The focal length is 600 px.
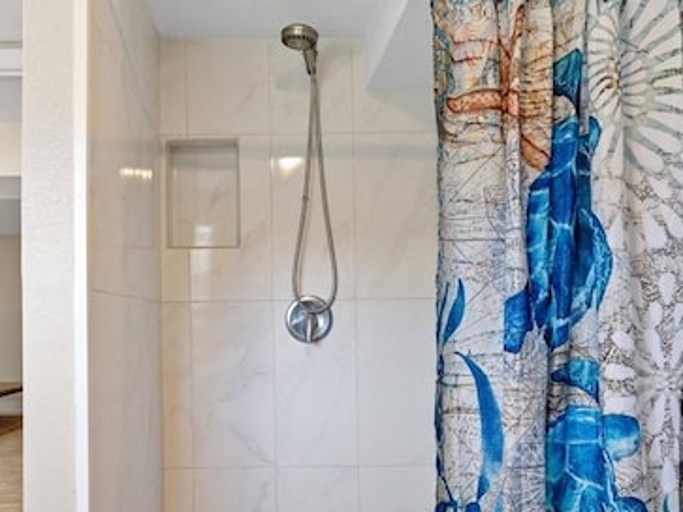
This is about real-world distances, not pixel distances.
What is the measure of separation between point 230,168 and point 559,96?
3.99ft

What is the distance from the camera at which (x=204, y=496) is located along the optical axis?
2.03 m

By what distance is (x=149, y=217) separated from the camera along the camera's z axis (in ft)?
6.15

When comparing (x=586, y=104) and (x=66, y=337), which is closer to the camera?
(x=66, y=337)

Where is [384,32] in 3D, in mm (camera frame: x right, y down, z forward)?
(119, -664, 1909)

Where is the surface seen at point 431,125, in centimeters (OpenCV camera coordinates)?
(31, -46, 226)

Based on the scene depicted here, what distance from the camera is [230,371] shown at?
209 cm

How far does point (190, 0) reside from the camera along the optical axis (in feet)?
6.33

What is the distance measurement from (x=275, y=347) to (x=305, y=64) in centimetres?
99

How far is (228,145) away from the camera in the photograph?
2210mm

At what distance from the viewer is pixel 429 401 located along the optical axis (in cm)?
216

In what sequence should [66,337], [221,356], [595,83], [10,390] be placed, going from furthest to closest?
[10,390] → [221,356] → [595,83] → [66,337]

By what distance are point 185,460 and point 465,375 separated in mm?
1191

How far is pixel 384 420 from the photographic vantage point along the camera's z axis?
213cm

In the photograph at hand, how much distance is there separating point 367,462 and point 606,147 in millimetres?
1295

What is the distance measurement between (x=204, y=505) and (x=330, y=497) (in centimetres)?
45

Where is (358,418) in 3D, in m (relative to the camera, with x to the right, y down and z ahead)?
(0.05, 0.58, 2.12)

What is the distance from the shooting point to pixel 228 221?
2.18 m

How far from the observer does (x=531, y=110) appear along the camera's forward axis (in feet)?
4.45

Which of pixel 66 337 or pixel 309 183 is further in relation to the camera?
pixel 309 183

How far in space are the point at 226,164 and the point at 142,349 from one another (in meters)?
0.81

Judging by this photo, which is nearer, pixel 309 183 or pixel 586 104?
pixel 586 104

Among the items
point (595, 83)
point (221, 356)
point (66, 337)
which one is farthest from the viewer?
point (221, 356)
